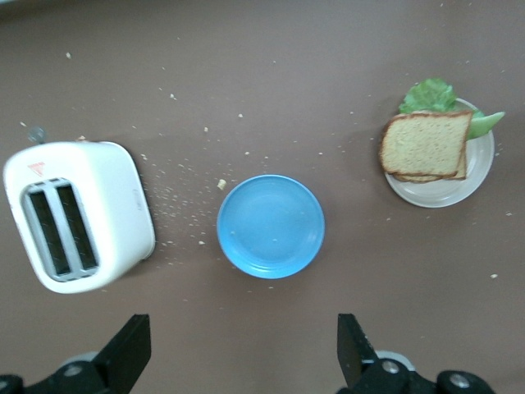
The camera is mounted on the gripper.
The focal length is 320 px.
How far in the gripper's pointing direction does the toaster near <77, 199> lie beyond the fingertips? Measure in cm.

28.8 centimetres.

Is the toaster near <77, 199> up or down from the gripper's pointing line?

Up.

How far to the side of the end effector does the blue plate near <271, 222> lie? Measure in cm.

Right by 2.1 centimetres.

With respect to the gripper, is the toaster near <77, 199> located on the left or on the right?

Left.

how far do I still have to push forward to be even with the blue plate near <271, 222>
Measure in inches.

17.5 inches.

